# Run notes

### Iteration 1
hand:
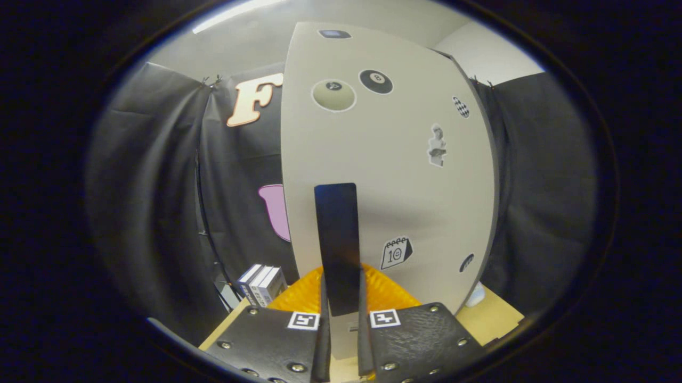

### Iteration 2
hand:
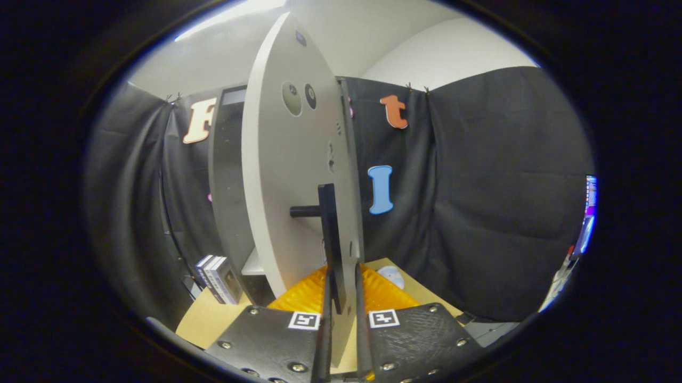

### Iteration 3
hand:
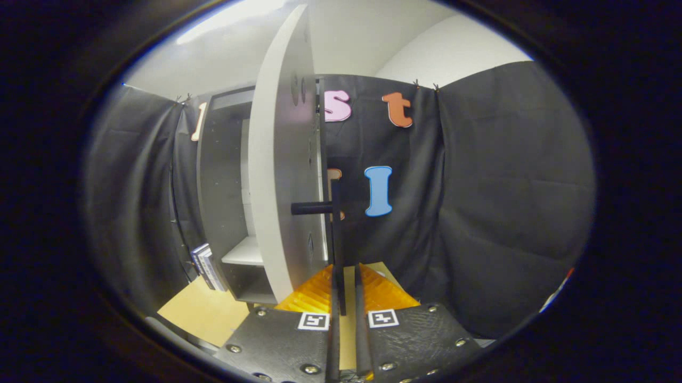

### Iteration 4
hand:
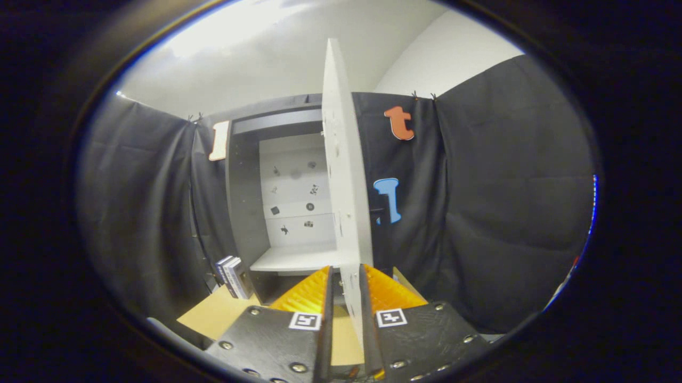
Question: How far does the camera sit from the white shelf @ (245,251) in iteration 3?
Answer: 52.1 cm.

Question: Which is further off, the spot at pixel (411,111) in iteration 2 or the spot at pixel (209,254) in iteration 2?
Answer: The spot at pixel (411,111) in iteration 2.

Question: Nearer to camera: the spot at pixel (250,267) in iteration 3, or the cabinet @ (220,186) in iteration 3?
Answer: The cabinet @ (220,186) in iteration 3.

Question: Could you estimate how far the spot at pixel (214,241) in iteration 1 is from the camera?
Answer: 68.5 cm.

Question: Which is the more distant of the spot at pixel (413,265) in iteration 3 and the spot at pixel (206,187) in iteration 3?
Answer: The spot at pixel (413,265) in iteration 3.

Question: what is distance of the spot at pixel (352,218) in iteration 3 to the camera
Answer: 91.5 cm.

